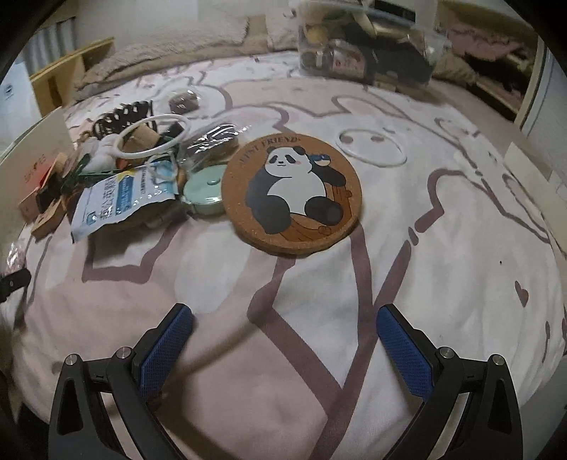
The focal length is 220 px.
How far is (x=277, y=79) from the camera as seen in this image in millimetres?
376

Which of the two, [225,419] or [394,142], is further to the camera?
[394,142]

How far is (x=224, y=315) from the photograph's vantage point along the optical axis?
105 mm

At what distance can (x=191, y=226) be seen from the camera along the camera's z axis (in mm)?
142

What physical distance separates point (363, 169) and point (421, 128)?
199 mm

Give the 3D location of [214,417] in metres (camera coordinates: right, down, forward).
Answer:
(-0.033, 0.082, 0.075)

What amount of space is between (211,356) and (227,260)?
0.186 feet

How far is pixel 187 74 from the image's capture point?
43.7cm

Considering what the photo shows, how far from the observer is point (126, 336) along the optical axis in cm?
9.3

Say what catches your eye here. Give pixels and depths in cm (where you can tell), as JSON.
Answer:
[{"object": "clear container", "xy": [365, 46]}, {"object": "round cork panda coaster", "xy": [291, 193], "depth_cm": 13.8}]

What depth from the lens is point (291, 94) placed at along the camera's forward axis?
1.021 feet

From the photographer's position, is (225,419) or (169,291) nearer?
(225,419)

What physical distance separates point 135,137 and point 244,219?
134mm

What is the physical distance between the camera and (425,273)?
0.119 meters

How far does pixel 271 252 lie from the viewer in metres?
0.129

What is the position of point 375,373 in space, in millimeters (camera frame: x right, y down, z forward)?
(44, 63, 86)

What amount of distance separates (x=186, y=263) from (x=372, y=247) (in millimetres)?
116
